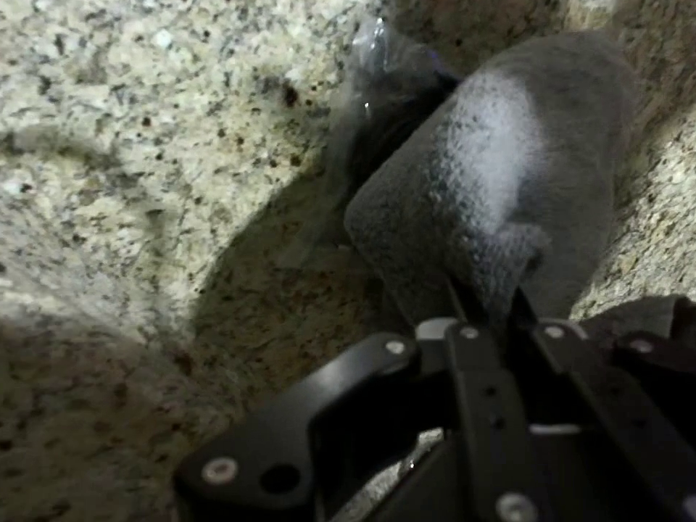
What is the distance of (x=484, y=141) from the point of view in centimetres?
15.9

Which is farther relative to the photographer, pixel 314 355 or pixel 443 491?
pixel 314 355

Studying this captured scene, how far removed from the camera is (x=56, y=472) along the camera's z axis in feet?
0.873

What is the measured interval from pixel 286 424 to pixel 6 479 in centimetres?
23.0

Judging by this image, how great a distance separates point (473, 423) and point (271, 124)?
0.286 meters

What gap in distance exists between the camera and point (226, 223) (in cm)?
36.1

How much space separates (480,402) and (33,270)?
256 millimetres

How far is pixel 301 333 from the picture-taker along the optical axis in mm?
421

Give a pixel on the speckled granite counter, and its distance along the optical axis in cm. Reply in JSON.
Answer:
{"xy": [161, 146], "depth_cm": 32.6}

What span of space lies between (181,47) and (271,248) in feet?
0.455

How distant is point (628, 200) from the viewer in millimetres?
474

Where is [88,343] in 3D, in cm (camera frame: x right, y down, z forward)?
(-11.6, 3.7, 24.9)

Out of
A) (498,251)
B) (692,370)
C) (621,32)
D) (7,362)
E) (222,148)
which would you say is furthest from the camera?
(621,32)

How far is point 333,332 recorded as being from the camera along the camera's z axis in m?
0.431

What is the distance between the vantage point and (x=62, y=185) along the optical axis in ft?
1.049

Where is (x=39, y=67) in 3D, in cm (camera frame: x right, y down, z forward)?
(-15.9, -10.1, 29.0)

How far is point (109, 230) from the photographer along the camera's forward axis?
33.9 centimetres

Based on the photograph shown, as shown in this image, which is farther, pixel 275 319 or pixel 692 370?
pixel 275 319

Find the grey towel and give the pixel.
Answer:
[502, 167]
